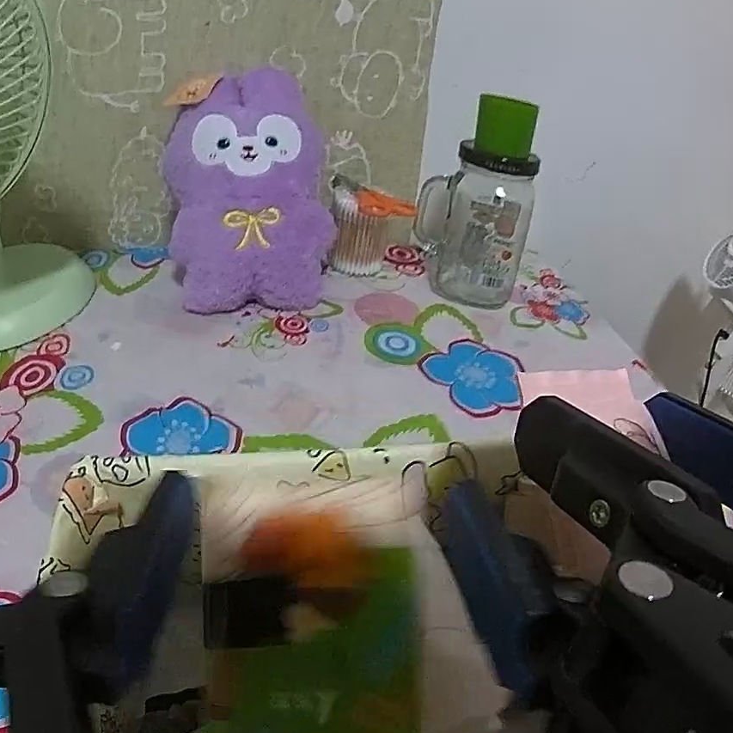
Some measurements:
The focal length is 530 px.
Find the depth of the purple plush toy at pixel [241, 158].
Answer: 399 mm
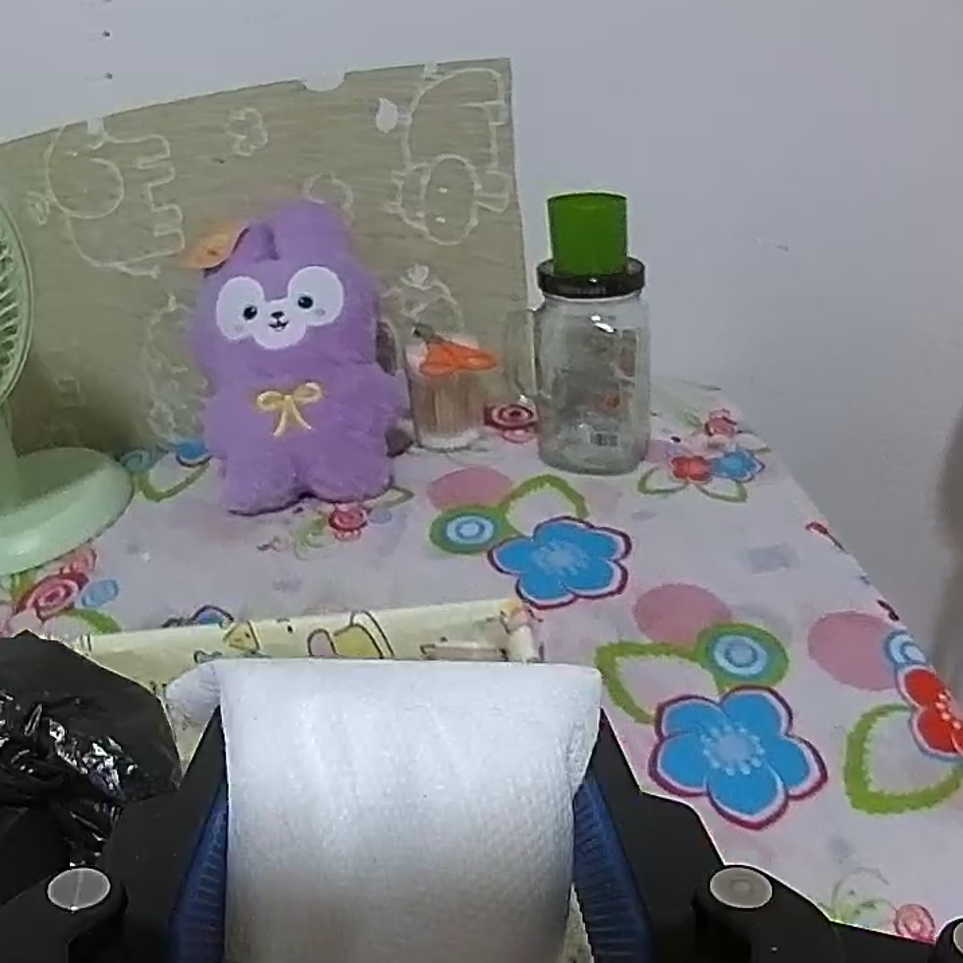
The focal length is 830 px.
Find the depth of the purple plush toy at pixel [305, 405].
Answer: 539 mm
